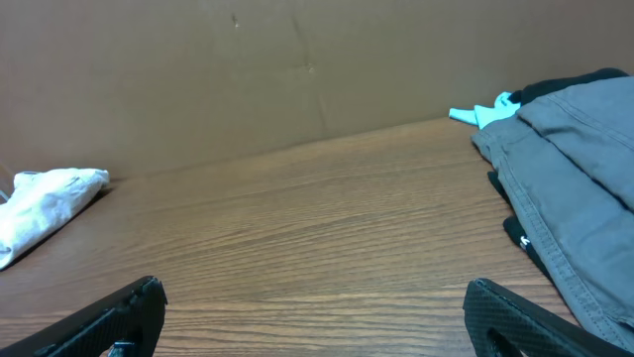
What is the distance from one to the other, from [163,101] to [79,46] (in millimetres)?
174

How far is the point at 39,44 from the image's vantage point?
1.985 ft

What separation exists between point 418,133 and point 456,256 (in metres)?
0.29

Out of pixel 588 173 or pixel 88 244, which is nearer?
pixel 588 173

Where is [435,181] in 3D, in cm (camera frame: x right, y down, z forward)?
(16.1, 0.7, 42.6)

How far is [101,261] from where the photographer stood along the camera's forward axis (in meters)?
0.48

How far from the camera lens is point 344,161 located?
21.44 inches

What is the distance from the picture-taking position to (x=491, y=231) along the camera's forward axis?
328mm

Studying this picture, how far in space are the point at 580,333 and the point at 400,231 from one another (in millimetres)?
309

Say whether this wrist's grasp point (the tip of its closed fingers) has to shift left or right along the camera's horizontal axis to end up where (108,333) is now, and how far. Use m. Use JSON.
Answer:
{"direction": "left", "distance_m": 0.045}

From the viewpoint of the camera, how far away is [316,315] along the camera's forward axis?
30.0 centimetres

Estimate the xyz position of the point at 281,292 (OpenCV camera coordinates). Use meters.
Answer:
(-0.034, 0.120, 0.335)

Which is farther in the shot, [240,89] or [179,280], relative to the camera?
[240,89]

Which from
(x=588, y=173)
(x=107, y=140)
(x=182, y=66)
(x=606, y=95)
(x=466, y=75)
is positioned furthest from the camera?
(x=107, y=140)

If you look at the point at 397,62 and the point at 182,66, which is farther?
the point at 182,66

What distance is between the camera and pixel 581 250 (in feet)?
0.82

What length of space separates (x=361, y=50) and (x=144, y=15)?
383 millimetres

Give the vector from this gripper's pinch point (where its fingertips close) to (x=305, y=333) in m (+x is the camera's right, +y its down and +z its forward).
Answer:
(-0.007, 0.105, 0.192)

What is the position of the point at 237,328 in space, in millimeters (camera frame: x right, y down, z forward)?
(-75, 147, 311)

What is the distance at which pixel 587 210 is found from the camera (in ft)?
0.90

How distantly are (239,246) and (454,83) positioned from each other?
453 mm

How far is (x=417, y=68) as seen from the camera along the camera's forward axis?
1.834ft

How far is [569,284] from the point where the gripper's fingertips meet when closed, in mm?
254

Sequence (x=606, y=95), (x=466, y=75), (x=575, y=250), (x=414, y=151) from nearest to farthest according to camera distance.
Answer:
1. (x=575, y=250)
2. (x=606, y=95)
3. (x=414, y=151)
4. (x=466, y=75)

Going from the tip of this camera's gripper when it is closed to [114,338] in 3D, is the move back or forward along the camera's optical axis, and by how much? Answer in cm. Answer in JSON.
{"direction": "back", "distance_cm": 2.2}

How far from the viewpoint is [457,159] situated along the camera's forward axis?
1.503ft

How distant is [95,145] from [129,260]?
39.0 cm
